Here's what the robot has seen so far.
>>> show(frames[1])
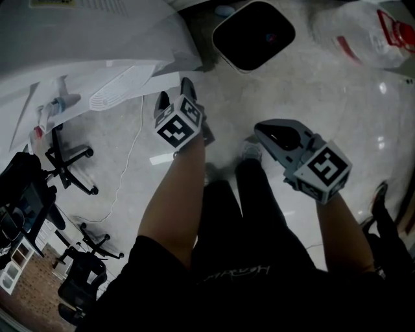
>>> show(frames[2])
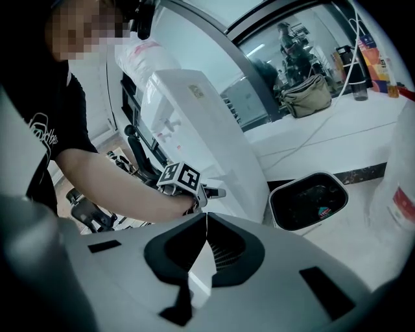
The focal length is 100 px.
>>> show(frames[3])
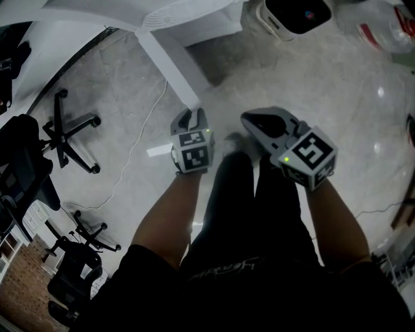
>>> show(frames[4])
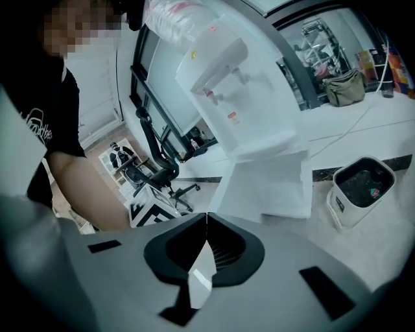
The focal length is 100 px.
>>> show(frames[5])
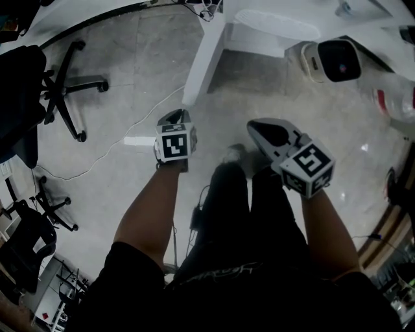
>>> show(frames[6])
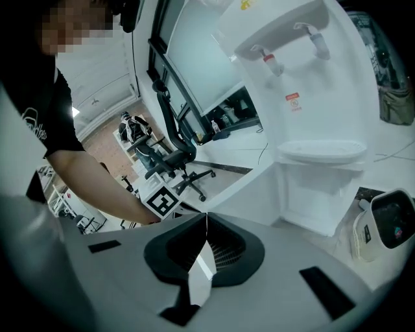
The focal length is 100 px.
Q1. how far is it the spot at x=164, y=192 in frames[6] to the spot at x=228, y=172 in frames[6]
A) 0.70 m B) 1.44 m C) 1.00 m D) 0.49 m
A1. C

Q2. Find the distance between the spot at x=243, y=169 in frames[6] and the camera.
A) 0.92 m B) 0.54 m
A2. A

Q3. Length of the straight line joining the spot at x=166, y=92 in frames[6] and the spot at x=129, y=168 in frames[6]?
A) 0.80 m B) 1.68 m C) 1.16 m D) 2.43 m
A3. D

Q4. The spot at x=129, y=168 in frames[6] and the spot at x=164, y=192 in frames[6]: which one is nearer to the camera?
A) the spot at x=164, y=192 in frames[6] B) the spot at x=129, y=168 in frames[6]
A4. A

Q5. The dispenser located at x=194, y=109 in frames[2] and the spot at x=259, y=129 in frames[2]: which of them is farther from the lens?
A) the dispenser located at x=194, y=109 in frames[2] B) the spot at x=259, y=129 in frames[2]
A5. B

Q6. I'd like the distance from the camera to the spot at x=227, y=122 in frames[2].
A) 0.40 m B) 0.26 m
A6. A

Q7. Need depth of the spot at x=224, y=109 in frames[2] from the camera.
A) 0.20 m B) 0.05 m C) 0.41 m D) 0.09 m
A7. C

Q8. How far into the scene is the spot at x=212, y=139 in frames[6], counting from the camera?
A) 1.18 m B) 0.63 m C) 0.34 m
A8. A

